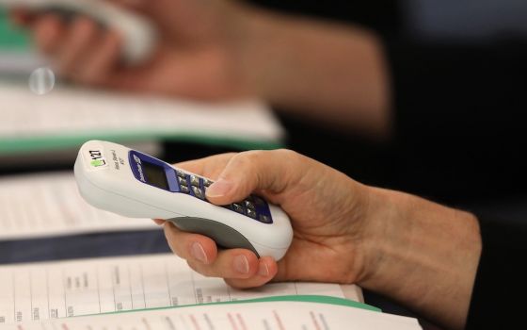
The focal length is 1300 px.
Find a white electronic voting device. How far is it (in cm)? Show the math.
Pixel: (176, 199)
Opposite edges: (76, 161), (291, 240)
Apparent size = √((291 - 76)² + (240 - 161)²) = 229 px
True size ≈ 14.0 cm
Distance = focal length · true size / apparent size = 1300 · 14.0 / 229 = 79.5 cm
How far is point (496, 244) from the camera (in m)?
0.866
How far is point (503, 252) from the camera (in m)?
0.861
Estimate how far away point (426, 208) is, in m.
0.870
